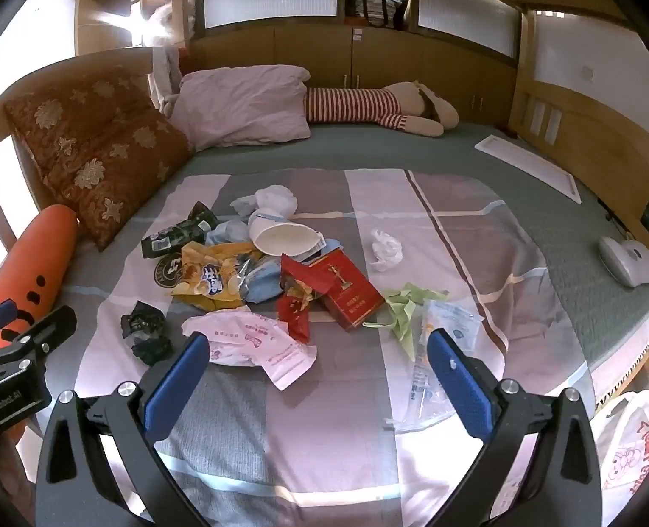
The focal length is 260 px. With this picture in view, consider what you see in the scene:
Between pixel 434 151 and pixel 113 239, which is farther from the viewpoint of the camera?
pixel 434 151

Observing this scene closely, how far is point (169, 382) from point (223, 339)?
0.180 metres

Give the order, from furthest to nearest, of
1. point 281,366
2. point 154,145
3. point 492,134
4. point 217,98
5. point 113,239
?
point 492,134 → point 217,98 → point 154,145 → point 113,239 → point 281,366

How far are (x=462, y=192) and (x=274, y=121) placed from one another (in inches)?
23.31

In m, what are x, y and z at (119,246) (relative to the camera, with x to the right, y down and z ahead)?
(-0.393, -0.032, 0.390)

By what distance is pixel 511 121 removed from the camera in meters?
1.144

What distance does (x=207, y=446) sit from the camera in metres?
0.186

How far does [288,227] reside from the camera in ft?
1.025

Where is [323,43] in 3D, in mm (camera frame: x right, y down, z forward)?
(3, -1068, 941)

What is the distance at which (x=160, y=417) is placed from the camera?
0.059 meters

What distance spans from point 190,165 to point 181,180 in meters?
0.108

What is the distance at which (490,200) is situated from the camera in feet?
1.567

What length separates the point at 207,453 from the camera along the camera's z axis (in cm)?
18.1

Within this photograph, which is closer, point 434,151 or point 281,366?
point 281,366

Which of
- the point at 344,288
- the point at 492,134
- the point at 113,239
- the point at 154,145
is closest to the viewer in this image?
the point at 344,288

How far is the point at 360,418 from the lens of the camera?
219 mm

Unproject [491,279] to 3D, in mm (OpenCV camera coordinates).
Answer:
(258, 26, 346)

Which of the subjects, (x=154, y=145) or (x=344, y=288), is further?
(x=154, y=145)

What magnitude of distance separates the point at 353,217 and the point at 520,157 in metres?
0.950

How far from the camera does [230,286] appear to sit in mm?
273

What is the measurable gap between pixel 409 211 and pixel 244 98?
0.676 m

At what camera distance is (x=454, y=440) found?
0.193 m

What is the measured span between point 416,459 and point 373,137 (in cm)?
86.4
